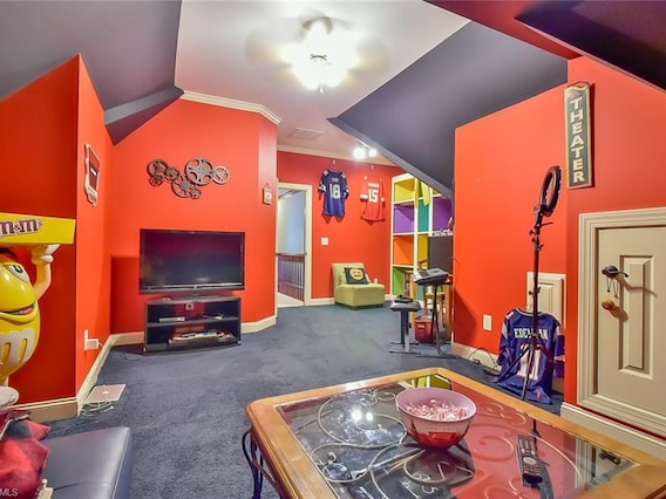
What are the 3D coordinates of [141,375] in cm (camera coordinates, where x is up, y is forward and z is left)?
(-98, 277, 149)

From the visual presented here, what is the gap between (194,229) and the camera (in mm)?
3905

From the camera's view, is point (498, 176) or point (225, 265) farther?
point (225, 265)

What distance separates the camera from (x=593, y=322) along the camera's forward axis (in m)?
1.84

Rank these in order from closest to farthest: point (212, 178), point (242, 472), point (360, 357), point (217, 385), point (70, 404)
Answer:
point (242, 472) → point (70, 404) → point (217, 385) → point (360, 357) → point (212, 178)

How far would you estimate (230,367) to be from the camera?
2.95 metres

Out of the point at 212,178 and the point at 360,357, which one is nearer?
the point at 360,357

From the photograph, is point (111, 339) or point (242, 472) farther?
point (111, 339)

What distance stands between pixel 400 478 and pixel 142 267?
3.16 m

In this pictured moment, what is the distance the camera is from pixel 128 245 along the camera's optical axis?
3.65m

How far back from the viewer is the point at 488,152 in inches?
119

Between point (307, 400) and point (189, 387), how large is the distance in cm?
162

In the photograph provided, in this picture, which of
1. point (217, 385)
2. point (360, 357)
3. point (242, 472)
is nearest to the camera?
point (242, 472)

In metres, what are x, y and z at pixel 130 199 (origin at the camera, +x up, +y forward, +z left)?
(0.51, 3.65, 2.06)

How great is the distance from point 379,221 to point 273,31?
4.25 m

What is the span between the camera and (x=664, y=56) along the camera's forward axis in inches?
48.5

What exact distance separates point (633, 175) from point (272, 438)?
79.0 inches

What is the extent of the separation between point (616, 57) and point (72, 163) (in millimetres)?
2682

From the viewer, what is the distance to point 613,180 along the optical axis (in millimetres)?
1763

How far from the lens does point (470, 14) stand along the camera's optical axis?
4.09ft

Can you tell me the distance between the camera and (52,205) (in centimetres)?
203

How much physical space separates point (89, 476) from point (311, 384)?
1757mm

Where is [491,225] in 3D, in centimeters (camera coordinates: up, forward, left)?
(21, 300, -138)
